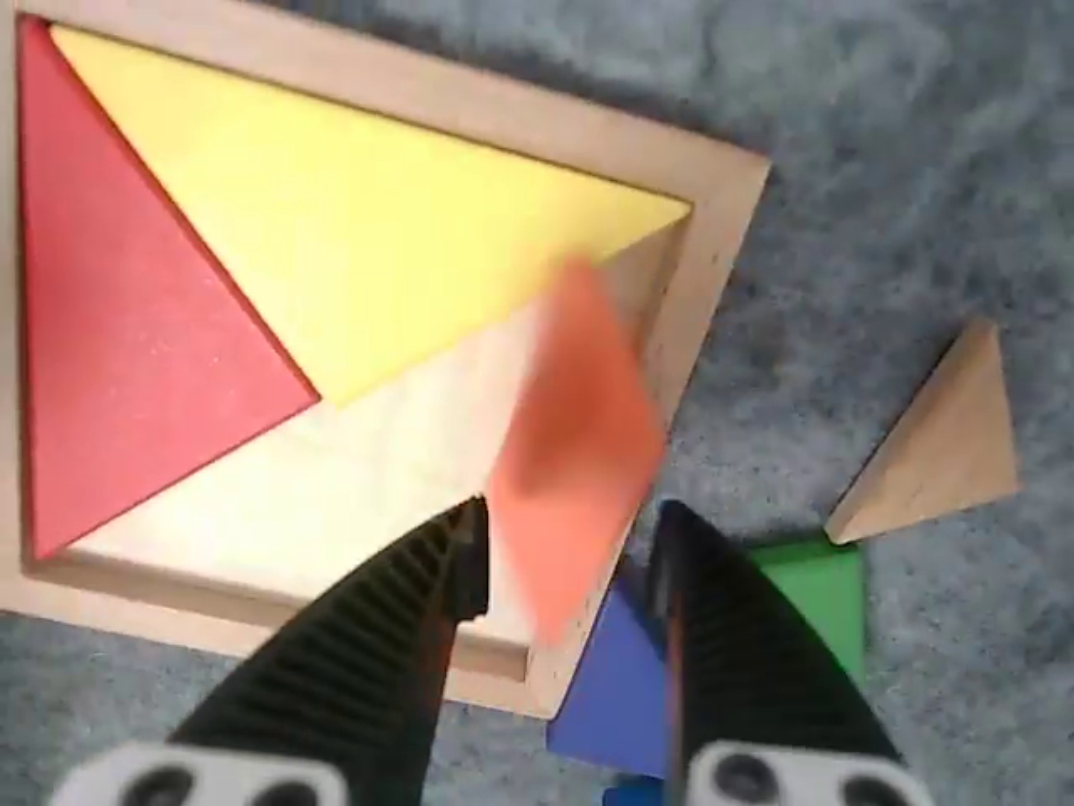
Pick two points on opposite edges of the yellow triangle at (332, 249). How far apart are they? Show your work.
Real size ≈ 4.5 cm
Opposite edges: (300, 366), (371, 114)
Size in pixels = √((371 - 300)² + (366 - 114)²) = 262 px
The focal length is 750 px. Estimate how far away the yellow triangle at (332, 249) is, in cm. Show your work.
Distance = focal length × real size / size in pixels = 750 × 4.5 / 262 = 12.9 cm
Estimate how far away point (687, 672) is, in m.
0.089
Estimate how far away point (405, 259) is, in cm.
12.6
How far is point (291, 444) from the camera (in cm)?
14.7
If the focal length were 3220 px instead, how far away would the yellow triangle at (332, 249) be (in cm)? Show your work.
Distance = focal length × real size / size in pixels = 3220 × 4.5 / 262 = 55.3 cm
